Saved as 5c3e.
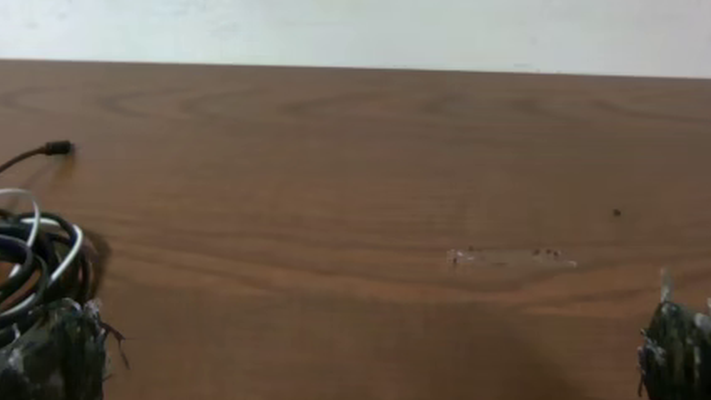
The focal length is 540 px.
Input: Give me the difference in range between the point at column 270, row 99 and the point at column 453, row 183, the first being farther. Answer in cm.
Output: about 12.2 cm
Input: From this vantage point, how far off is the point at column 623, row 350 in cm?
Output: about 29.4 cm
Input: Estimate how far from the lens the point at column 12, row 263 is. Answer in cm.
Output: about 34.2 cm
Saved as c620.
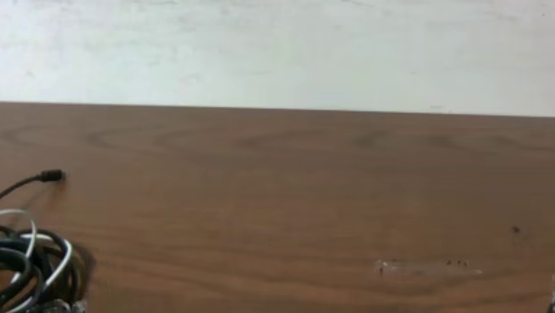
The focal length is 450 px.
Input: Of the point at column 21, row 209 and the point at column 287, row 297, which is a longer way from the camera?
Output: the point at column 21, row 209
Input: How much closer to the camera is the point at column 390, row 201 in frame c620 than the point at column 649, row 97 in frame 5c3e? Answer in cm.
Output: 11.1 cm
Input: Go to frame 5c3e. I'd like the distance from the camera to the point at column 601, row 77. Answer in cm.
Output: about 56.7 cm
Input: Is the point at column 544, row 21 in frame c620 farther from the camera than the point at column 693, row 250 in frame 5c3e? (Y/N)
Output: Y
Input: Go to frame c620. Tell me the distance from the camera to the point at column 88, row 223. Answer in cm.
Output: about 40.9 cm
